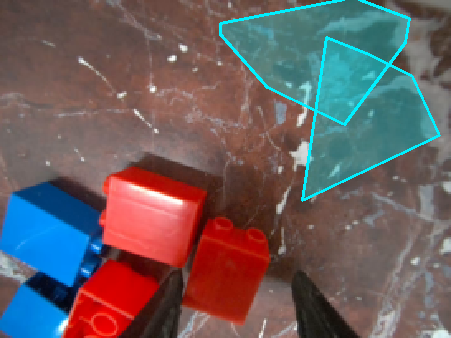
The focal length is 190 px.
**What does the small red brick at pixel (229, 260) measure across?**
Close to 3.1 cm.

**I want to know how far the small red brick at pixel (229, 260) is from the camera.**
It's about 8.1 cm away.

